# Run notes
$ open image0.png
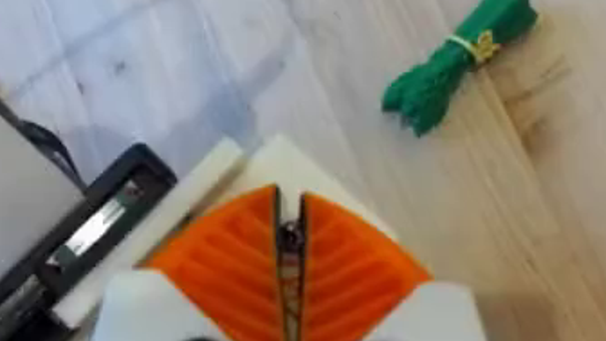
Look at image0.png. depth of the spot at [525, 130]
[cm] 38.1 centimeters.
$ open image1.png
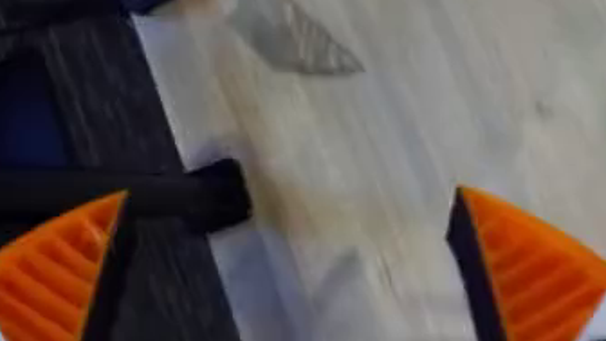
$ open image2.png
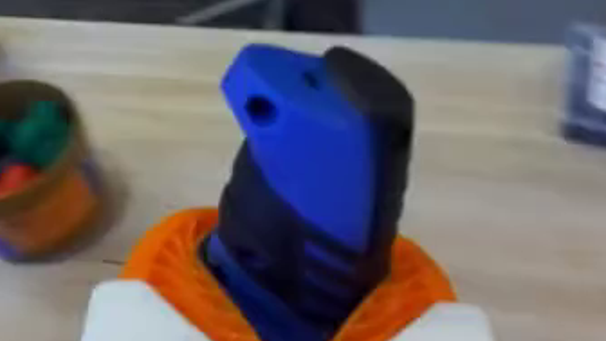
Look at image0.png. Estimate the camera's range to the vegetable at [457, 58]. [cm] 36.8 centimeters.
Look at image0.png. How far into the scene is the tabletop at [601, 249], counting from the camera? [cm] 36.6 centimeters.
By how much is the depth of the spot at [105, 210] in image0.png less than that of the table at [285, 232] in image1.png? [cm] 26.2 centimeters.
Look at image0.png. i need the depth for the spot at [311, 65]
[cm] 39.4 centimeters.
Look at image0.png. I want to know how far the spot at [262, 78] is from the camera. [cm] 39.4 centimeters.
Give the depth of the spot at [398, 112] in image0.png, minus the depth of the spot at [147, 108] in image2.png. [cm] -29.7 centimeters.
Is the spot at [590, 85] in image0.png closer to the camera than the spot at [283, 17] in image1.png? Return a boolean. True
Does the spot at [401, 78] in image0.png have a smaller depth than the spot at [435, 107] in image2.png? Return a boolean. True
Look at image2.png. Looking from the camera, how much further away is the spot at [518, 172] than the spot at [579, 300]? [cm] 8.6 centimeters.
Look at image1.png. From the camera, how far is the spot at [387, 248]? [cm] 43.0 centimeters.
